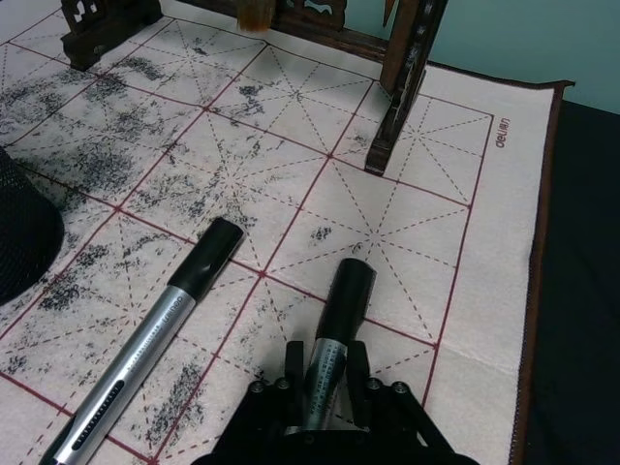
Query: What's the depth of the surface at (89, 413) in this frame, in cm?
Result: Estimated at 15.6 cm.
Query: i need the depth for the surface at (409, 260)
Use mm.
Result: That's 219 mm.
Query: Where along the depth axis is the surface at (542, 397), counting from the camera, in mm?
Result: 179 mm from the camera.
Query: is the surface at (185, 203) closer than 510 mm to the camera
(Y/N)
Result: Y
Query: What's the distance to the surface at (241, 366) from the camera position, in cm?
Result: Depth: 18.3 cm.
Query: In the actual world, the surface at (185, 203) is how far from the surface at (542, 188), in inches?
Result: roughly 9.2 in
